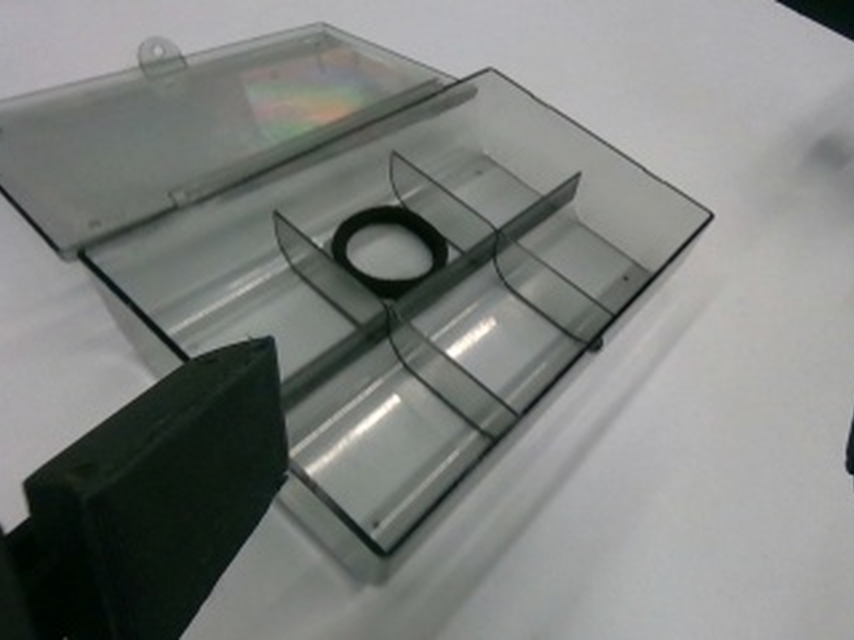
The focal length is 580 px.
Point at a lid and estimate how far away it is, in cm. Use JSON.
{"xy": [105, 150], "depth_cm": 24.0}
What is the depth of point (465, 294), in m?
0.236
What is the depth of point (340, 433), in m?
0.190
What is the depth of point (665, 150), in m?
0.339
